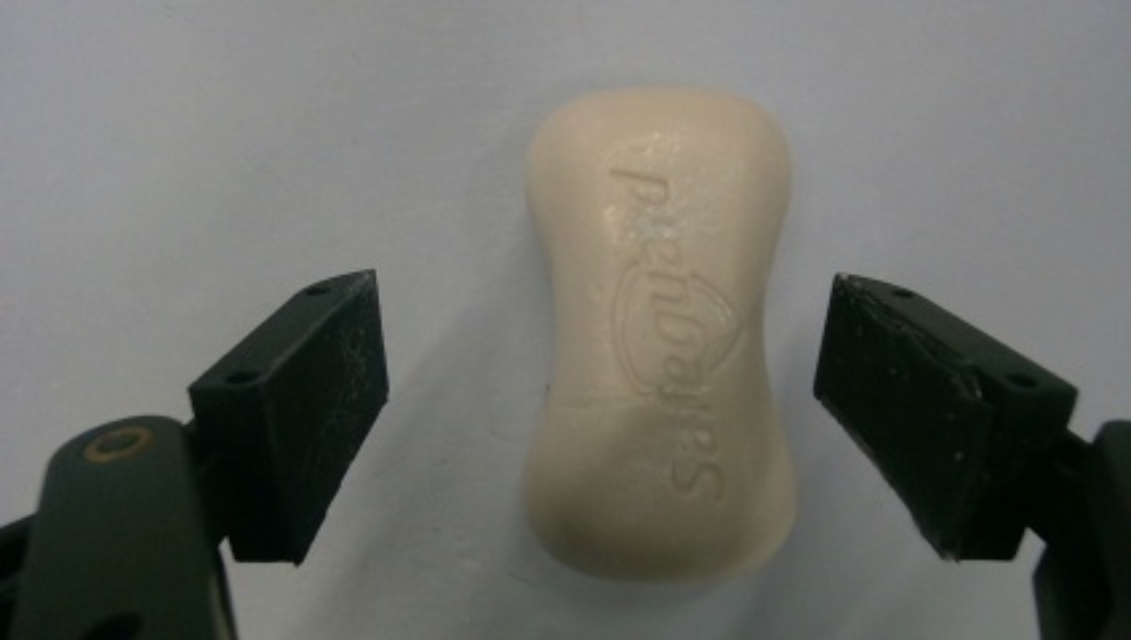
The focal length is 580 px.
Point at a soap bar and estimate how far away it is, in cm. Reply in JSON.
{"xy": [657, 481], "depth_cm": 9.8}
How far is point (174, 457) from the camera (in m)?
0.066
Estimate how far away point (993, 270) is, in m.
0.130
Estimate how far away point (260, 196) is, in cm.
13.4
